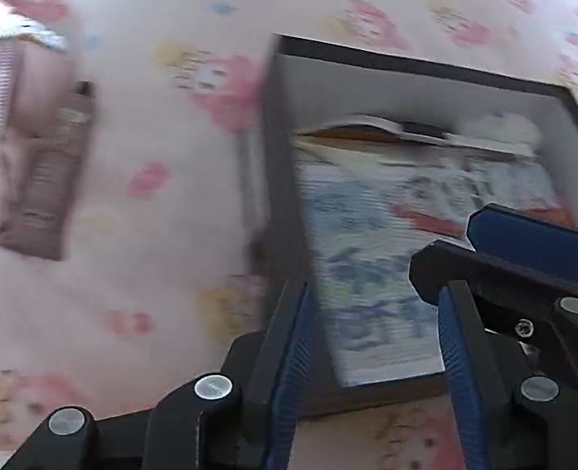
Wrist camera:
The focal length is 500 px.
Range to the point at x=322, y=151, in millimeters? From where the picture was taken, the point at x=322, y=151 is about 379 mm away.
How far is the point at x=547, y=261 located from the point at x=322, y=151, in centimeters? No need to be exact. A straight line from the point at x=547, y=261 to the point at x=322, y=151 would be 25 cm long.
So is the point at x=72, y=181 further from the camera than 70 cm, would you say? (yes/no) No.
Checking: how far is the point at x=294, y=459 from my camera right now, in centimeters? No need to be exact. Measured from the camera, the point at x=294, y=459 is 30 cm away.
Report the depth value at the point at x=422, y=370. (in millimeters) The point at x=422, y=370 appears at a camera distance of 314 mm.
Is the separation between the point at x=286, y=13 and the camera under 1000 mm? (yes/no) Yes.
